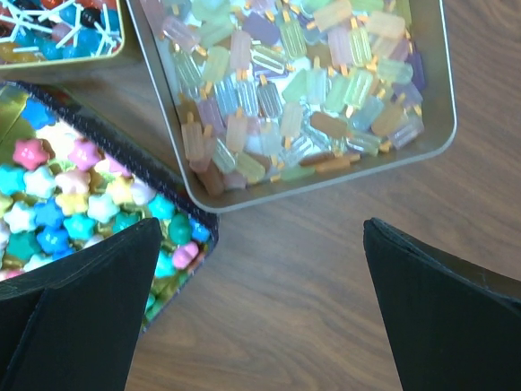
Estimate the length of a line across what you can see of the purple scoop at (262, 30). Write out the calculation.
Actual size ~ 2.8 cm
Endpoints: (244, 20), (278, 40)
Apparent size = sqrt((278 - 244)**2 + (40 - 20)**2) = 39 px
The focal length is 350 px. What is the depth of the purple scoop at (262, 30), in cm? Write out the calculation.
Depth = focal length * actual size / apparent size = 350 * 2.8 / 39 = 25.1 cm
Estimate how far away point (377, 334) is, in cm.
33.3
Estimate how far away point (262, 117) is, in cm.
27.0
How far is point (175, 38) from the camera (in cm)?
24.8
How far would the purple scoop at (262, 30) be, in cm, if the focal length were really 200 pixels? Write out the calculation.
Depth = focal length * actual size / apparent size = 200 * 2.8 / 39 = 14.4 cm
